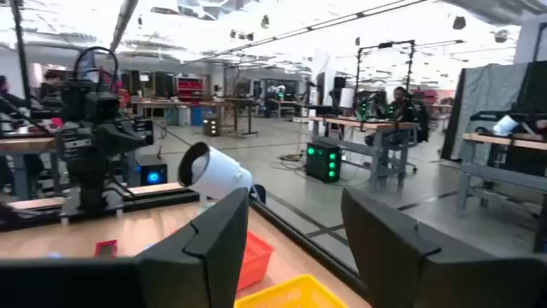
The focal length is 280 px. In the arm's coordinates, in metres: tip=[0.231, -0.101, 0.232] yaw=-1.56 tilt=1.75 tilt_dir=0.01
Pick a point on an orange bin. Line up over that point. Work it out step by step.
Orange bin: at (255, 262)
Where the gripper would land: below the picture
Error right in the picture ≈ -0.030 m
Error up in the picture ≈ 0.282 m
Picture right, in the arm's axes = (cos(yaw), sin(yaw)) = (cos(-1.56), sin(-1.56)) = (0.011, -1.000)
Picture up, in the arm's axes = (-sin(yaw), cos(yaw)) = (1.000, 0.011)
Move = error right × picture right + error up × picture up = -0.030 × (0.011, -1.000) + 0.282 × (1.000, 0.011) = (0.282, 0.033) m
New position = tip + move = (0.231, -0.101) + (0.282, 0.033) = (0.513, -0.068) m
Length of the move = √(0.282² + 0.033²) = 0.284 m
Lined up before moving (within 0.02 m)? 0.284 ≥ 0.02, so no
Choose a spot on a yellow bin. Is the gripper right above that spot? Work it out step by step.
Yellow bin: at (301, 292)
Where the gripper would land: below the picture
Error right in the picture ≈ 0.033 m
Error up in the picture ≈ 0.220 m
Picture right, in the arm's axes = (cos(yaw), sin(yaw)) = (cos(-1.56), sin(-1.56)) = (0.011, -1.000)
Picture up, in the arm's axes = (-sin(yaw), cos(yaw)) = (1.000, 0.011)
Move = error right × picture right + error up × picture up = 0.033 × (0.011, -1.000) + 0.220 × (1.000, 0.011) = (0.220, -0.031) m
New position = tip + move = (0.231, -0.101) + (0.220, -0.031) = (0.451, -0.132) m
Length of the move = √(0.220² + (-0.031)²) = 0.222 m
Lined up (within 0.02 m)? 0.222 ≥ 0.02, so no
